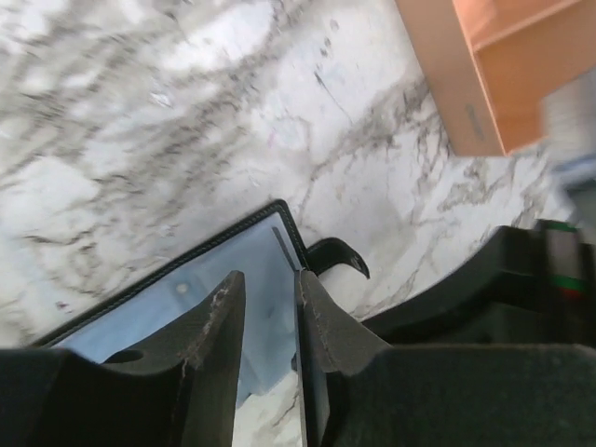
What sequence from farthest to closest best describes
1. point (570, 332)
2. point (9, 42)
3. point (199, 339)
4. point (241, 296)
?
point (9, 42) → point (241, 296) → point (570, 332) → point (199, 339)

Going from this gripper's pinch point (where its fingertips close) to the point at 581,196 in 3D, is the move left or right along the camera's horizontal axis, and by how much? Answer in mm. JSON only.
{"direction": "right", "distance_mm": 65}

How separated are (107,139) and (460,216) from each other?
0.277m

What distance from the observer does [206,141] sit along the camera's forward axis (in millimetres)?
221

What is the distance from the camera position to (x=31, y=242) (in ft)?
0.604

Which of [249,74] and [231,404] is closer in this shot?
[231,404]

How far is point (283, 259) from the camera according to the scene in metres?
0.244

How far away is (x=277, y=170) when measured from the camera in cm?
24.7

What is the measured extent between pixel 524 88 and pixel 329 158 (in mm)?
163

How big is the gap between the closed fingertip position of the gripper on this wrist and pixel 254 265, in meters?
0.087

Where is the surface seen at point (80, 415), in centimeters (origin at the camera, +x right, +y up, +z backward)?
(-2.1, -1.8, -3.7)

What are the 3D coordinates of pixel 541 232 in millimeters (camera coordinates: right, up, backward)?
(79, -3, -131)

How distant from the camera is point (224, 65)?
22.2 cm

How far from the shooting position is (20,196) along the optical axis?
0.180 metres

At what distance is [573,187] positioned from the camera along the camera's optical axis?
8.1 centimetres

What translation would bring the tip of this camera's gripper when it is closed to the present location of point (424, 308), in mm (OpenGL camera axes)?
(59, -13, -8)

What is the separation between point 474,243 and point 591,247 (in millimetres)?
242

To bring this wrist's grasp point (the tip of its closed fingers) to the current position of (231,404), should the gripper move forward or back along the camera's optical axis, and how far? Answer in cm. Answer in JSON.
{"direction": "back", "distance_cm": 3.6}

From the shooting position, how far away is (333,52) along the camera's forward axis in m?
0.257

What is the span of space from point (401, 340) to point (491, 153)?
199mm

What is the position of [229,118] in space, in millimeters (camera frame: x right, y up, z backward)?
(-39, 59, -227)

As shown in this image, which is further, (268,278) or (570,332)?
(268,278)

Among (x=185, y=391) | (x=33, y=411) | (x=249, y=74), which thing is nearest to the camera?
(x=33, y=411)

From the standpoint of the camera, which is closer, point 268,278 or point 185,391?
point 185,391

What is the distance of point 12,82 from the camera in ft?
0.569

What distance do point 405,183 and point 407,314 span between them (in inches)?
6.29

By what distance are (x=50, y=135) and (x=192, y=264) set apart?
3.61 inches
